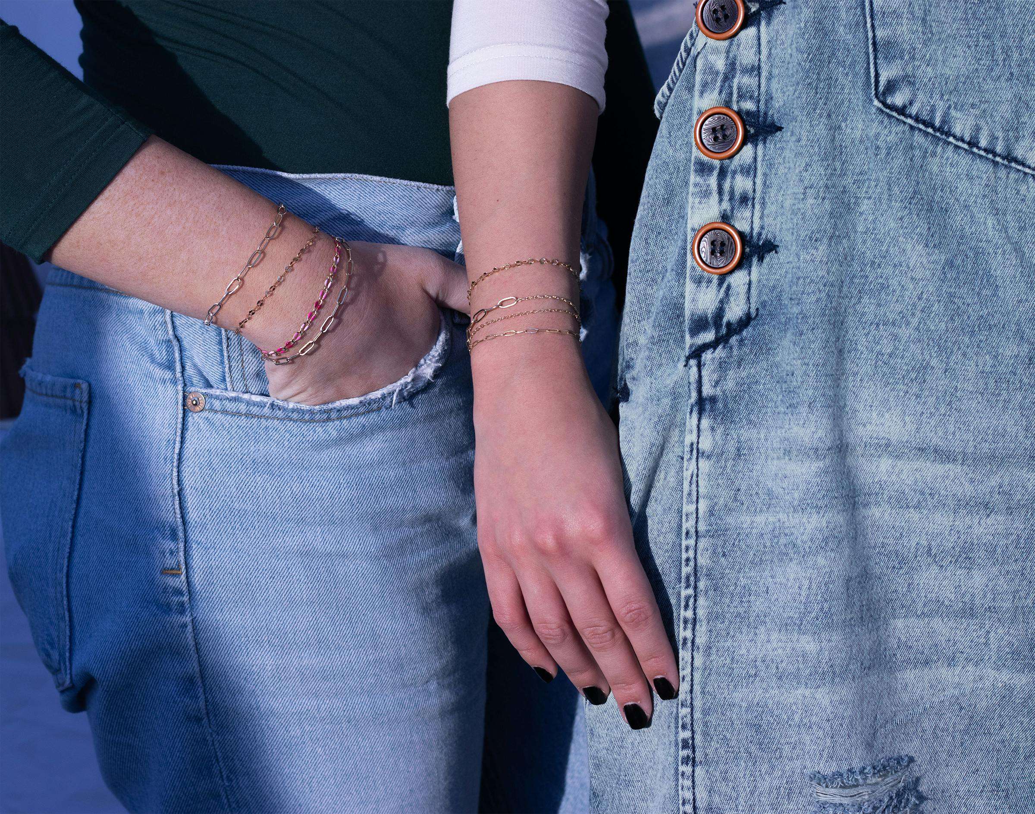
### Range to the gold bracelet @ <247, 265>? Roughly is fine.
44 cm

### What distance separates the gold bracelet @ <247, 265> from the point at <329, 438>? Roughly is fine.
9 cm

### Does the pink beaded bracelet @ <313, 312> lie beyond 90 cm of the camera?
no

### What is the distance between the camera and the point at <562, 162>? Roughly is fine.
44 cm

